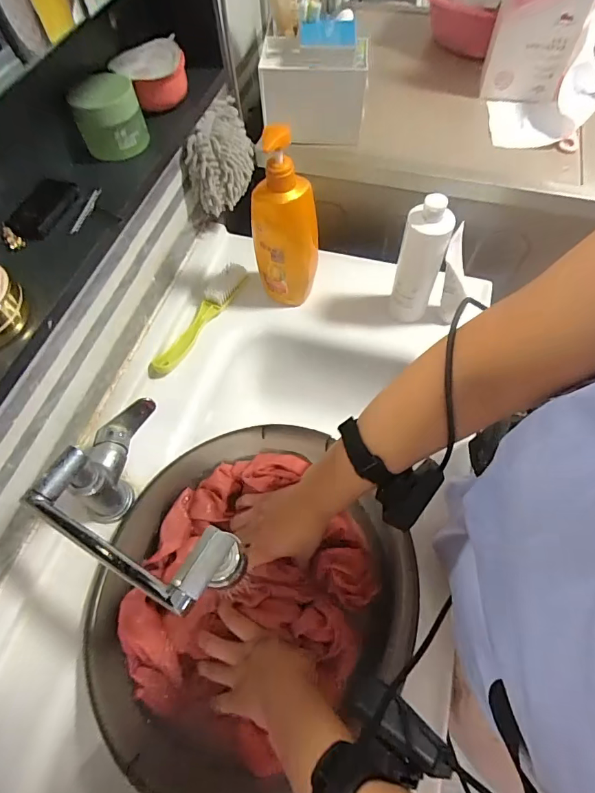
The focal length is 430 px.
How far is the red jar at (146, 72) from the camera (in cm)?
45.6
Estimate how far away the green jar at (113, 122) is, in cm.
42.4
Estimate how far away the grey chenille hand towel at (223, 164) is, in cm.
67.8
